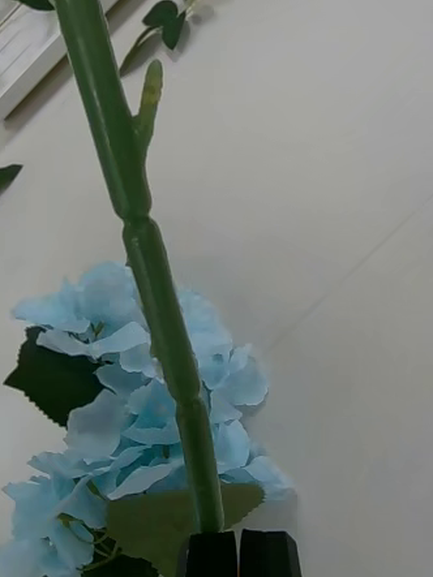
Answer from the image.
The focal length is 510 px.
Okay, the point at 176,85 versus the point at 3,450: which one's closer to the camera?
point at 3,450
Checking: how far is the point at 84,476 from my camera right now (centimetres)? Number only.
28.2
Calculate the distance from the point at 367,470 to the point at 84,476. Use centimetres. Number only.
16.1
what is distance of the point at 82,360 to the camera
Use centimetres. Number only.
29.5
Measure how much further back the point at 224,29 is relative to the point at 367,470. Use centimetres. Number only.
23.7
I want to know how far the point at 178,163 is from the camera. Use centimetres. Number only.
48.7
